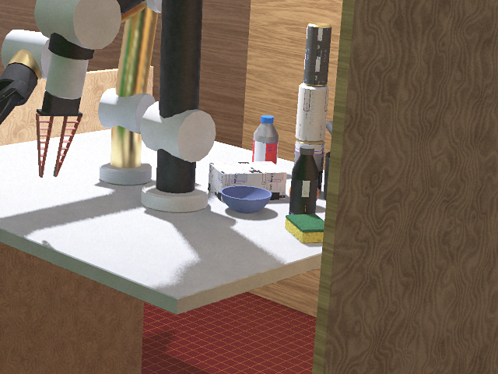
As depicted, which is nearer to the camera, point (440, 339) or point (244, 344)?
point (440, 339)

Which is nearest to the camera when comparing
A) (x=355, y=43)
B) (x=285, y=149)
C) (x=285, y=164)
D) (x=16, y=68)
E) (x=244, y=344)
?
(x=355, y=43)

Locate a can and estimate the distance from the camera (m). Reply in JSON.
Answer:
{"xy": [317, 54], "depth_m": 2.446}

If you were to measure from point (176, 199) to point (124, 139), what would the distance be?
260 millimetres

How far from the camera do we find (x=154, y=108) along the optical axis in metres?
2.35

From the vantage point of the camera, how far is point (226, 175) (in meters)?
2.42

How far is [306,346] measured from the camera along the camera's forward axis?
3803mm

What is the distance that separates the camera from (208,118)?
2.33 meters

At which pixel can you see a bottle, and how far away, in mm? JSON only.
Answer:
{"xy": [304, 183], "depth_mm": 2281}

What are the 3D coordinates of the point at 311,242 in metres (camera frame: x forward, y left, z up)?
(2.189, -0.121, -0.107)

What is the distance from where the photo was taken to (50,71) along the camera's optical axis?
6.732ft

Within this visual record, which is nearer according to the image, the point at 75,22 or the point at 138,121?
the point at 75,22

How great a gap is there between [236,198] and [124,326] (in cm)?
106.7

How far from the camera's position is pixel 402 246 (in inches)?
68.74

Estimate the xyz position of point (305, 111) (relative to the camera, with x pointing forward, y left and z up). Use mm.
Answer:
(2477, -123, 166)

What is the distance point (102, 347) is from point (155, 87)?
140.66 inches

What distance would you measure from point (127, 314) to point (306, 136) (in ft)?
3.37

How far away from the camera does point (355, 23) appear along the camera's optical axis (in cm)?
152.9

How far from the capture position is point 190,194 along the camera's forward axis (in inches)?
92.32
